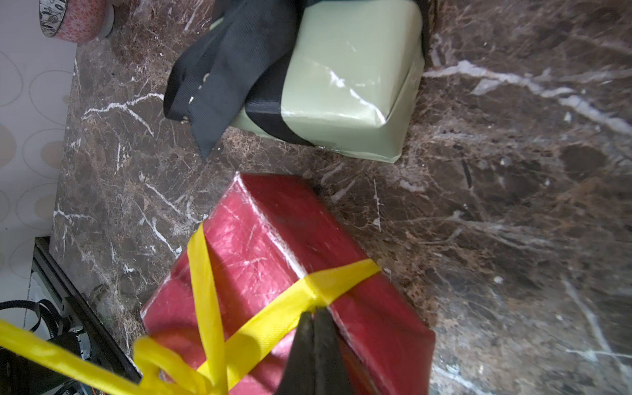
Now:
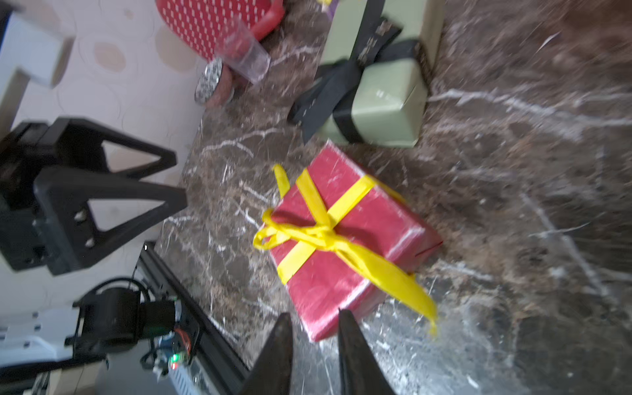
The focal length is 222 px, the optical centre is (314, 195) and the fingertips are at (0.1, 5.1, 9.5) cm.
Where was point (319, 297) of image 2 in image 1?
out of view
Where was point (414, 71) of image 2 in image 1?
[412, 31]
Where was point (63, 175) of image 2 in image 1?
out of view
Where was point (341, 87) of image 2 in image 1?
[256, 49]
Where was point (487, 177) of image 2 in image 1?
[510, 241]
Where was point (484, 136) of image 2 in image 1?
[515, 163]
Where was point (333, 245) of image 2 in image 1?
out of view
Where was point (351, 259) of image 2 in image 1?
out of view
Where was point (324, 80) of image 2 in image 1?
[222, 26]
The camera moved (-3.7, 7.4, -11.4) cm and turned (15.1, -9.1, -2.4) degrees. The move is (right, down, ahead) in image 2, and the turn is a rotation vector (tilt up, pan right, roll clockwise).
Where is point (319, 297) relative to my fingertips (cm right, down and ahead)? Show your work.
Same point in image 1: out of view, so can't triangulate
Depth ≈ 19.5 cm
Right of the camera ≈ 0.4 cm
Down from the camera ≈ 8.3 cm
From the fingertips = (right, down, depth) - fingertips = (0.4, 8.3, 19.5) - (0.1, 5.1, 9.5) = (0.3, 3.2, 10.0) cm
Between the fingers? no
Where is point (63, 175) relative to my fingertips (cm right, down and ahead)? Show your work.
Same point in image 1: out of view, so can't triangulate
Depth ≈ 13.6 cm
Right of the camera = (x - centre x) × depth / focal length = (63 - 314) × 13.6 / 222 = -15.4 cm
Down from the camera = (y - centre y) × depth / focal length = (175 - 195) × 13.6 / 222 = -1.2 cm
From the fingertips = (right, down, depth) - fingertips = (-15.4, -1.2, 13.6) - (0.1, 5.1, 9.5) = (-15.5, -6.3, 4.1) cm
Between the fingers? no
